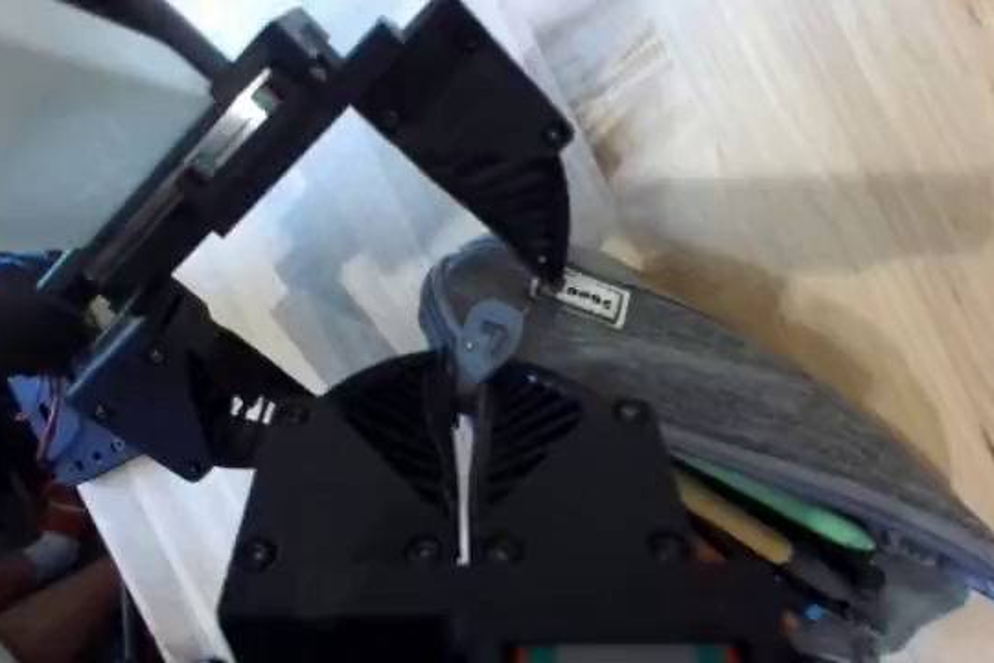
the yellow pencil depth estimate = 0.244 m.
